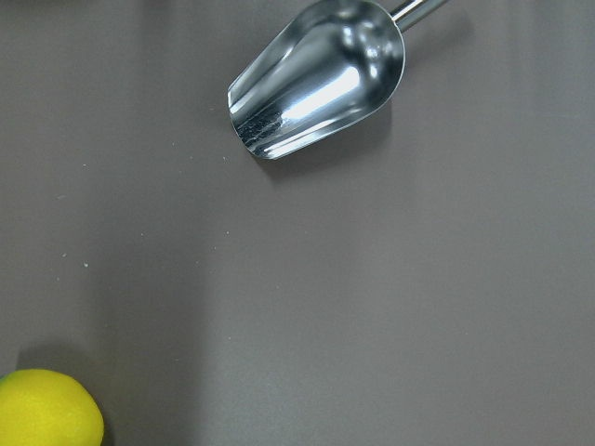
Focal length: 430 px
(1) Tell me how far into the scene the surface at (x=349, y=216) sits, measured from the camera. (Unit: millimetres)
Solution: 364 mm.
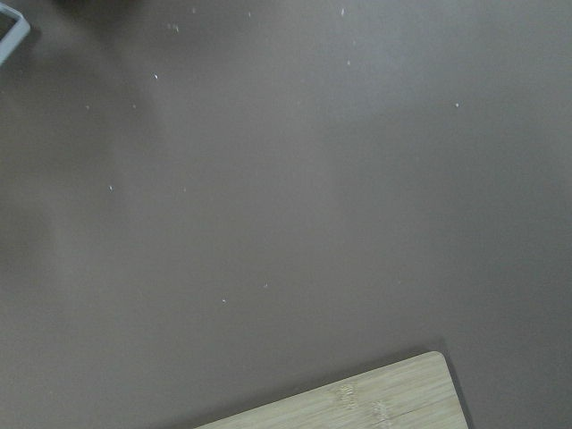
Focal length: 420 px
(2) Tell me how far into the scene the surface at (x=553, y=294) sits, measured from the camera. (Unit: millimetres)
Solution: 377 mm.
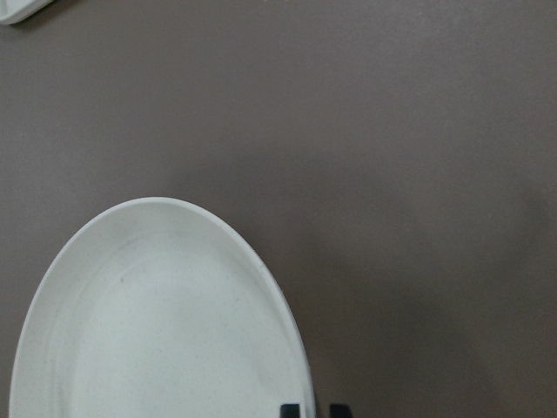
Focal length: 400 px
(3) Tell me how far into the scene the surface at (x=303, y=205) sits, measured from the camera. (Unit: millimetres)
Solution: 213 mm.
